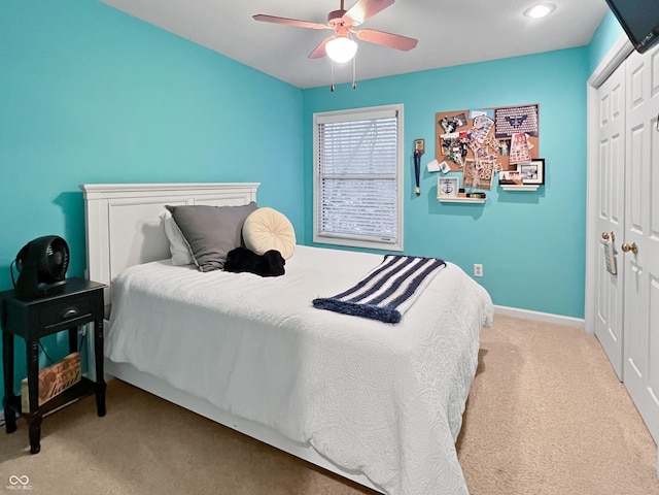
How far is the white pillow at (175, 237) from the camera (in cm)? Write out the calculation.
Edges: (165, 207), (187, 265)
Real size ≈ 41.3 cm
Size in pixels = √((187 - 165)² + (265 - 207)²) = 62 px
Focal length ≈ 390 px
Distance from the camera = focal length × real size / size in pixels = 390 × 41.3 / 62 = 259.8 cm
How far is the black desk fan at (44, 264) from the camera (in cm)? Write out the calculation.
Edges: (41, 236), (41, 297)
Real size ≈ 29.9 cm
Size in pixels = 297 - 236 = 61 px
Distance from the camera = focal length × real size / size in pixels = 390 × 29.9 / 61 = 191.2 cm
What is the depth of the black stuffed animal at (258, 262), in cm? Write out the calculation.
Edges: (225, 259), (285, 265)
Real size ≈ 37.7 cm
Size in pixels = √((285 - 225)² + (265 - 259)²) = 60 px
Distance from the camera = focal length × real size / size in pixels = 390 × 37.7 / 60 = 245.1 cm
